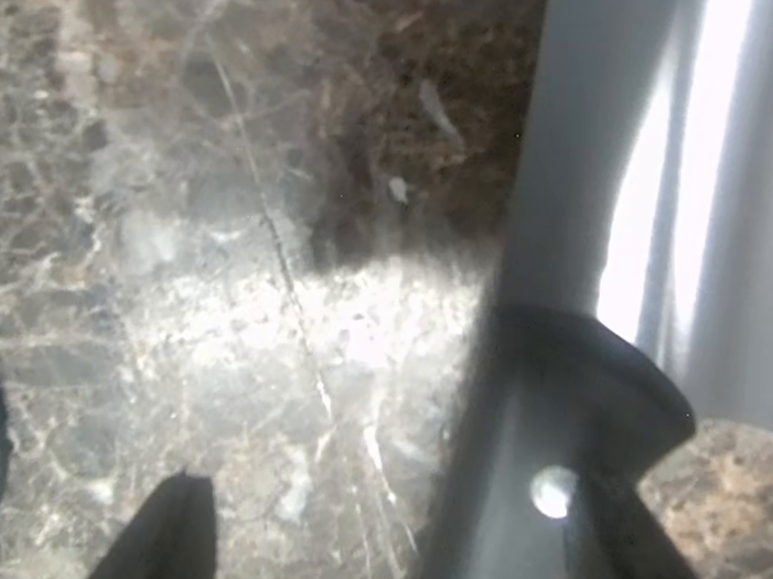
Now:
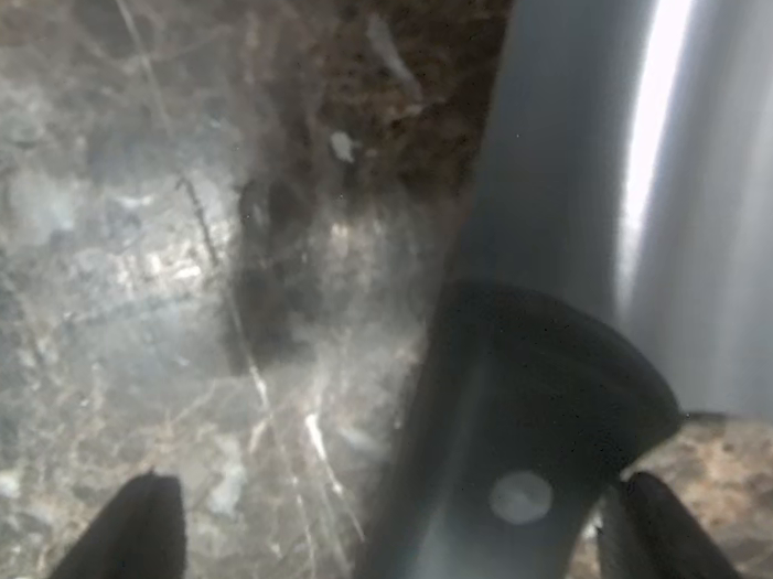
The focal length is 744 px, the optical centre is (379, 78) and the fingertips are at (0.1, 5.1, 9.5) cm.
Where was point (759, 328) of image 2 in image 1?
[759, 345]
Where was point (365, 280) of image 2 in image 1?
[416, 304]
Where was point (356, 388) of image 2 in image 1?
[409, 403]
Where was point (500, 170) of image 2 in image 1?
[529, 208]
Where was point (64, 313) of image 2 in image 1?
[161, 334]
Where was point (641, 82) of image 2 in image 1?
[646, 133]
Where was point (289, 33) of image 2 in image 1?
[356, 96]
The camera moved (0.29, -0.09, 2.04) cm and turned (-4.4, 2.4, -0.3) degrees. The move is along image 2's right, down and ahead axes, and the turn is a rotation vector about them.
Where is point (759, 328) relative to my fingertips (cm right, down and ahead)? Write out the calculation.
In image 1: (759, 345)
Lens distortion: small
Without the rotation = (759, 345) rotated by (4.4, -2.4, 0.3) degrees = (711, 279)
Shift in y = 279 - 328 = -49 px
Pixels from centre = 279 - 78 = 201 px
Depth = (focal length * move down - pixels from centre * move ahead) / shift = (744 * (-0.09) - 201 * 2.04) / (-49) = (-66.96 - 410.04) / (-49) = -477 / (-49) = 9.7 cm
Right of the camera ~ 5.0 cm
Down from the camera ~ 3.0 cm
Offset = (right, down, depth) - fingertips = (5.0, 3.0, 9.7) - (0.1, 5.1, 9.5) = (4.9, -2.1, 0.2) cm
Between the fingers? maybe
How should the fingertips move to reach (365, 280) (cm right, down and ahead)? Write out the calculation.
In image 1: (416, 304)
Lens distortion: small, but non-square pixels can throw off triangulation
Depth by eye ~ 10.4 cm
Right of the camera ~ -0.2 cm
Down from the camera ~ 2.6 cm
Offset = (right, down, depth) - fingertips = (-0.2, 2.6, 10.4) - (0.1, 5.1, 9.5) = (-0.3, -2.5, 0.9) cm
Between the fingers? no
